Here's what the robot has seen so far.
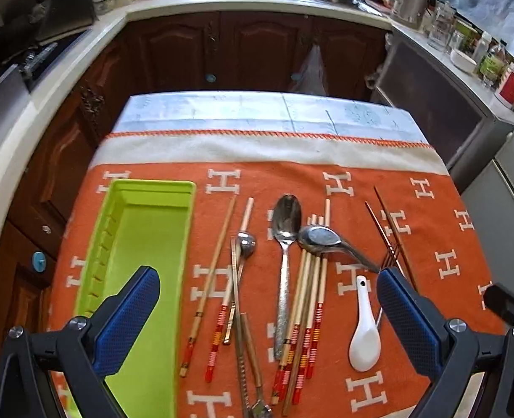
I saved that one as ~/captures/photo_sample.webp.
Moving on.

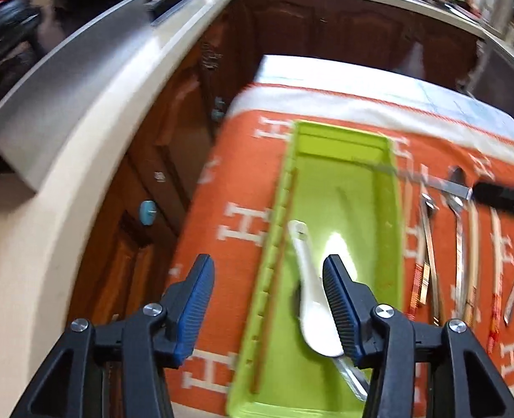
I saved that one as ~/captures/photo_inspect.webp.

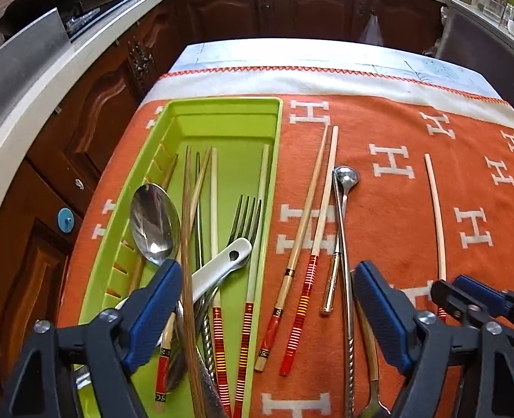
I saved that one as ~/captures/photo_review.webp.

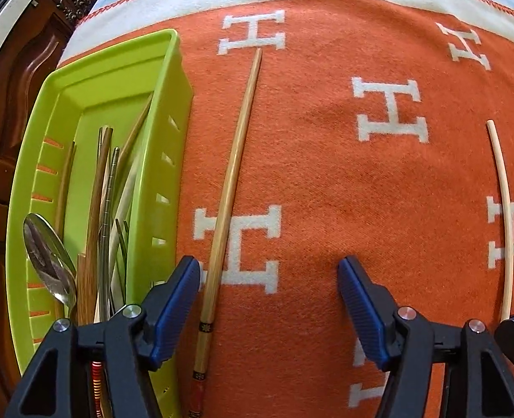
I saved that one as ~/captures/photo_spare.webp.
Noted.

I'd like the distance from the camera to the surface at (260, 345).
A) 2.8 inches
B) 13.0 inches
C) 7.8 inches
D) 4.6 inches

D) 4.6 inches

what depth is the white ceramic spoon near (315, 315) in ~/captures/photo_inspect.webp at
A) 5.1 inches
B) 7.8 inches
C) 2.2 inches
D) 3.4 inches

B) 7.8 inches

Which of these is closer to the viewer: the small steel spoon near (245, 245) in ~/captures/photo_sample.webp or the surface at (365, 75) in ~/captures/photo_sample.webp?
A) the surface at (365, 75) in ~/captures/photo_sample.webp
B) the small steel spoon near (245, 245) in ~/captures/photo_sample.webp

B) the small steel spoon near (245, 245) in ~/captures/photo_sample.webp

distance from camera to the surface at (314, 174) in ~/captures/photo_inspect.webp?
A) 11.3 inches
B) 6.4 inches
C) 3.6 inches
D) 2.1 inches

A) 11.3 inches

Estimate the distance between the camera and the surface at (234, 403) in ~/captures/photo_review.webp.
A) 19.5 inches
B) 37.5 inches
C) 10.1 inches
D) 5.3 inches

D) 5.3 inches

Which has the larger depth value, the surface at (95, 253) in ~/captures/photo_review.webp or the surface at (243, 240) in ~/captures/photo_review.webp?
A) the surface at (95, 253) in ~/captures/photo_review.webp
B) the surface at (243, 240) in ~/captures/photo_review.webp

A) the surface at (95, 253) in ~/captures/photo_review.webp

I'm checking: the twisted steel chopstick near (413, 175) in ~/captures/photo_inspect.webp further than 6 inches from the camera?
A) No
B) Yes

B) Yes

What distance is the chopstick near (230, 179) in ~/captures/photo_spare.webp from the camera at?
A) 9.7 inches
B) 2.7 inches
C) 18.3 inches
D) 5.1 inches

D) 5.1 inches

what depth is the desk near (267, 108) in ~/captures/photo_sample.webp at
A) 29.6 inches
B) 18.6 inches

B) 18.6 inches

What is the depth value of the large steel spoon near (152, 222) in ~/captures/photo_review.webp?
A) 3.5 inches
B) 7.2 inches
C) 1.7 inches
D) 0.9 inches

B) 7.2 inches

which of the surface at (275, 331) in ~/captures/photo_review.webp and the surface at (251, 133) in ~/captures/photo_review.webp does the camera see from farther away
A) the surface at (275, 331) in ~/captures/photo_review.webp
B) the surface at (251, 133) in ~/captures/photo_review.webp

B) the surface at (251, 133) in ~/captures/photo_review.webp

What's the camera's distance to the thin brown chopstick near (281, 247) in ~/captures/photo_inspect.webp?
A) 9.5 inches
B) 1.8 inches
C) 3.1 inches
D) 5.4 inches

A) 9.5 inches

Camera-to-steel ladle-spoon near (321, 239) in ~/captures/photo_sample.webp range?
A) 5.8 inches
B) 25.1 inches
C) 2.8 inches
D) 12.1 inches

D) 12.1 inches

